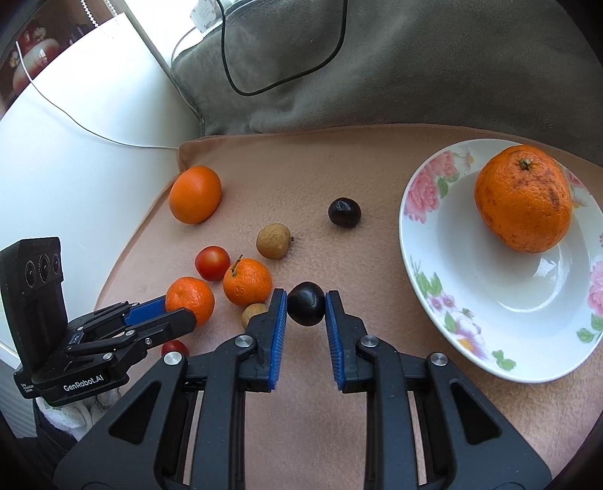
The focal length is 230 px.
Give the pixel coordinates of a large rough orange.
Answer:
(524,198)

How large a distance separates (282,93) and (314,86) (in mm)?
51

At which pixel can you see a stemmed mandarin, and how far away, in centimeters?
[247,281], 15.6 centimeters

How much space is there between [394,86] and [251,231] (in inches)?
7.68

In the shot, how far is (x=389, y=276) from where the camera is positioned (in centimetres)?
14.4

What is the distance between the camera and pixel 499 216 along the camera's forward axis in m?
0.096

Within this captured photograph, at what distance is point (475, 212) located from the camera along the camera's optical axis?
0.132 meters

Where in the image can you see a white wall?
(75, 143)

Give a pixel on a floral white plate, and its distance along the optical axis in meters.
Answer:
(490, 332), 0.082 meters

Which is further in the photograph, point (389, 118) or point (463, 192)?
point (389, 118)

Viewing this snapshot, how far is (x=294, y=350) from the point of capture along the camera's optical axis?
0.140m

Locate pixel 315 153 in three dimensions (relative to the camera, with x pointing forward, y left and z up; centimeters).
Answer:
(25.2, -1.4, 9.6)

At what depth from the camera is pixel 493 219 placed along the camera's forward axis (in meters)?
0.101

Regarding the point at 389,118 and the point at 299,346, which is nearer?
the point at 299,346

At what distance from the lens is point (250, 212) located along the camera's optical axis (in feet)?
0.789

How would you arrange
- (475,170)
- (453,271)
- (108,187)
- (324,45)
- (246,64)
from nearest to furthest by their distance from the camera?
(453,271) < (475,170) < (324,45) < (246,64) < (108,187)

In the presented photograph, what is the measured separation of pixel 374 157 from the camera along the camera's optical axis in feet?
0.700

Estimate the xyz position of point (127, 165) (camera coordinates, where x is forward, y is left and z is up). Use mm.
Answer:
(304, 303, 126)

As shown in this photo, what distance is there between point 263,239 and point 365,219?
81 millimetres

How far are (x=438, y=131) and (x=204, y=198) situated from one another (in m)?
0.264

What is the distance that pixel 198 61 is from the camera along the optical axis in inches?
9.83

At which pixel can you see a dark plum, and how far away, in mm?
(306,303), 116 mm
